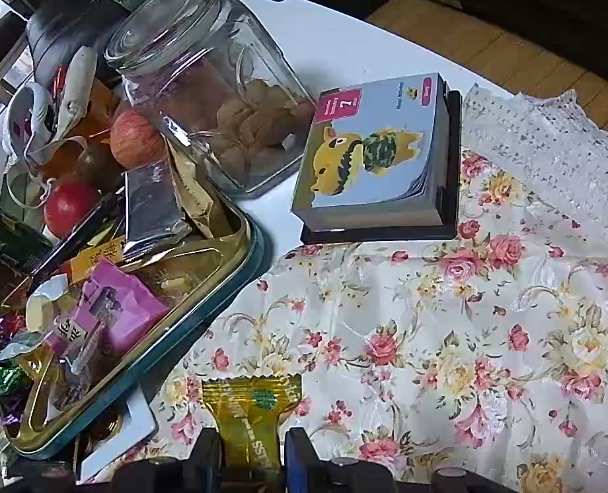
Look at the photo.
front-most of the pink packet near <117, 301>, the gold snack packet near <251, 414> - the gold snack packet
Distance (the flowered tablecloth near <539, 348>, the pink packet near <117, 301>) - 0.315 m
depth at the flowered tablecloth near <539, 348> - 0.271 m
the spot at pixel <82, 117> z distance from camera - 0.610 m
farther from lens, the spot at pixel <230, 352> or the spot at pixel <14, 40> - the spot at pixel <14, 40>
sensor-to-spot at pixel <39, 126> distance - 0.603 m
